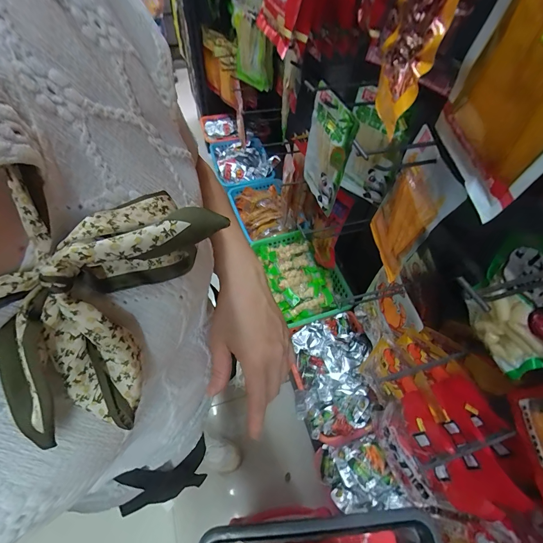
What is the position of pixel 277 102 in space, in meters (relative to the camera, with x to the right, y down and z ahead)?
(0.022, -0.589, 1.031)

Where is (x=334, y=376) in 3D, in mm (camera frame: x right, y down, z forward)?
(197, 328, 920)

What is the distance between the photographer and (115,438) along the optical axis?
0.171m

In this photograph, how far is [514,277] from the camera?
1.400 feet

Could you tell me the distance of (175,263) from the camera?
0.598 ft

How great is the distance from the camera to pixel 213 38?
1.401 meters

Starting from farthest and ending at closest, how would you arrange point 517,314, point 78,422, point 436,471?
point 436,471 → point 517,314 → point 78,422

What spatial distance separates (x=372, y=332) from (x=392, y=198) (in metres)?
0.406

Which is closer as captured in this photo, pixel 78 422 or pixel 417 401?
pixel 78 422

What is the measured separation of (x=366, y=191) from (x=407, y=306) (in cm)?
28.1

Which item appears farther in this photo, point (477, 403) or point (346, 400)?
point (346, 400)

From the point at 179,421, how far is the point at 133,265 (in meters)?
0.185

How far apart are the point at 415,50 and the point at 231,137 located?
58.15 inches

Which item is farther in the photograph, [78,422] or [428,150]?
[428,150]

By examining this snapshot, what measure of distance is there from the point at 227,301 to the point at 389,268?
0.454m

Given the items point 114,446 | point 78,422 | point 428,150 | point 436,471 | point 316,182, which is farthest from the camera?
point 316,182

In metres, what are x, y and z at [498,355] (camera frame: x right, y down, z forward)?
(0.345, 0.127, 0.450)

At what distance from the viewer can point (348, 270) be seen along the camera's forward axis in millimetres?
1522

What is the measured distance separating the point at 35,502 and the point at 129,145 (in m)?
0.187

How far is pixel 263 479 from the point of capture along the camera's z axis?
3.307 ft

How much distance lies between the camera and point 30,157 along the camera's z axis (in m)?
0.126

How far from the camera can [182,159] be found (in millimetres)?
221

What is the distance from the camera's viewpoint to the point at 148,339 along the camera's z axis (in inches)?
6.95
